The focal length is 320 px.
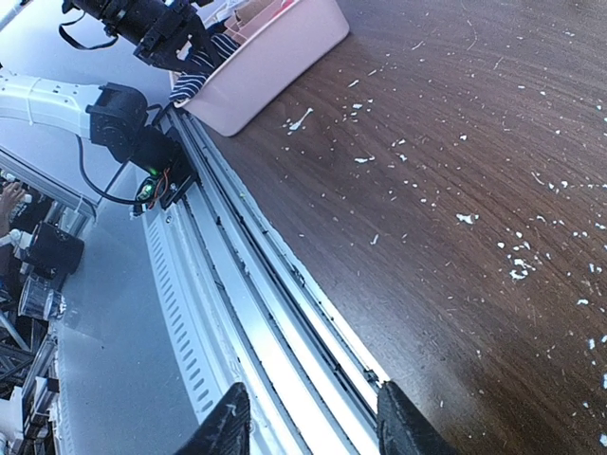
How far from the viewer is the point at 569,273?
0.139m

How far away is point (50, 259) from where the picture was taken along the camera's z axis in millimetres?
518

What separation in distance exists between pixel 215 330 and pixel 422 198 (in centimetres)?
20.2

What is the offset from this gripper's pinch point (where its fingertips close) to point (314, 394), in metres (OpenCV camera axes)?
(0.003, 0.059, 0.104)

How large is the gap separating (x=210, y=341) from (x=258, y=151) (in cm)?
20.7

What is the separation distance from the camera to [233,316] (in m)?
0.263

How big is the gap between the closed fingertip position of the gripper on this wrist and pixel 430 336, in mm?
108

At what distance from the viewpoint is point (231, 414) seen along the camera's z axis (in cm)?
7.1

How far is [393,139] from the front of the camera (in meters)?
0.251

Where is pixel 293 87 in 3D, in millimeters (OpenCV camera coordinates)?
(-18, -168, 369)

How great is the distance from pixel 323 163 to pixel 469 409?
223mm

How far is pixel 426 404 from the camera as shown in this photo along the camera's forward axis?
0.511 ft

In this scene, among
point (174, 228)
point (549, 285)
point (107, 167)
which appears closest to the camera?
point (549, 285)

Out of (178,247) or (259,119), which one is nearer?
(178,247)

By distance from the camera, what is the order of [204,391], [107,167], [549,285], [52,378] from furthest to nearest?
[107,167]
[52,378]
[204,391]
[549,285]

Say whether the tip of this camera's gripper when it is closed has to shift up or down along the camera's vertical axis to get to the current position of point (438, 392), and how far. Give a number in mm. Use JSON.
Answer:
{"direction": "down", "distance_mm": 40}

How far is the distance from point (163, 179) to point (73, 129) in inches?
5.92

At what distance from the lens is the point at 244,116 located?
37.4cm

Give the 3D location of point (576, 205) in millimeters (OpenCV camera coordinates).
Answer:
(164, -12, 150)

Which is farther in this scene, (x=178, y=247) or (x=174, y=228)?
(x=174, y=228)

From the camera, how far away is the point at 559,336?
5.10 inches

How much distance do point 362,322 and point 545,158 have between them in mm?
166

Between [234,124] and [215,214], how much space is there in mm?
118

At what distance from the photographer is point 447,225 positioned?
19.6 centimetres

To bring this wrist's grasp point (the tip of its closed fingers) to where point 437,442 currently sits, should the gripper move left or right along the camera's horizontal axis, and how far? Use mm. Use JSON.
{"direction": "right", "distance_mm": 27}

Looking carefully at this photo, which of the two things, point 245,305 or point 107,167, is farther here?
point 107,167

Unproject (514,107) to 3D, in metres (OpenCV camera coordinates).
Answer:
(0.156, -0.089, 0.198)
